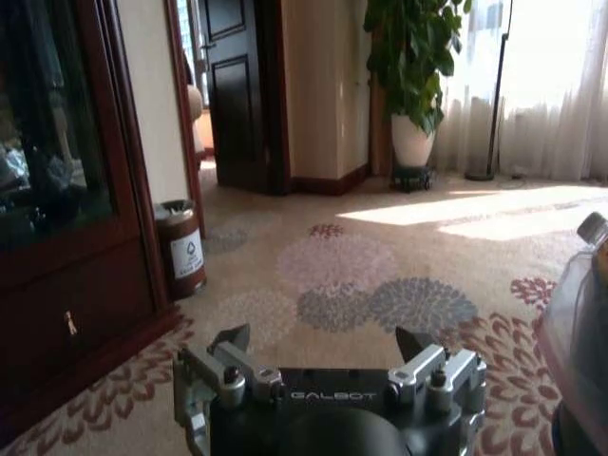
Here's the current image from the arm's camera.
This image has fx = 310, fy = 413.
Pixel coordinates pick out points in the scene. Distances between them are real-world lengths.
The direct distance between point (499, 184) and point (24, 188) works out to 2583 mm.
The direct distance between point (332, 253) and point (551, 189) works out to 1667 mm.
The direct distance between point (90, 324) and point (247, 317) works out to 466 mm.
Of point (247, 317) and point (332, 253), nearest the camera position is point (247, 317).
